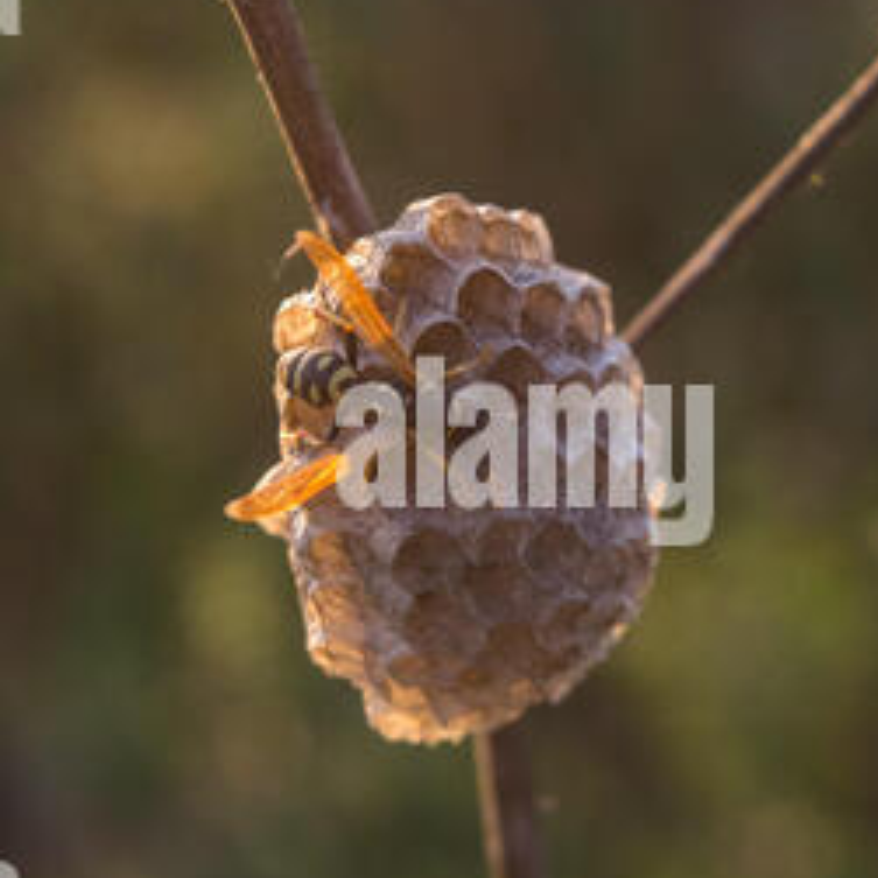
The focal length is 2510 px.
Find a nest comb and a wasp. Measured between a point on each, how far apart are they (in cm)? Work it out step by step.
Nest comb: at (463, 568), depth: about 19.9 cm
Wasp: at (323, 379), depth: about 19.5 cm
Gap across the image: about 1.8 cm
Depth gap = 19.9 - 19.5 = 0.4 cm
Straight-line distance = sqrt(gap across the image^2 + depth gap^2) = sqrt(1.8^2 + 0.4^2) = 1.8 cm
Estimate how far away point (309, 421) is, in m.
0.199
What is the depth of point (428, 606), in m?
0.200
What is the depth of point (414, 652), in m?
0.201
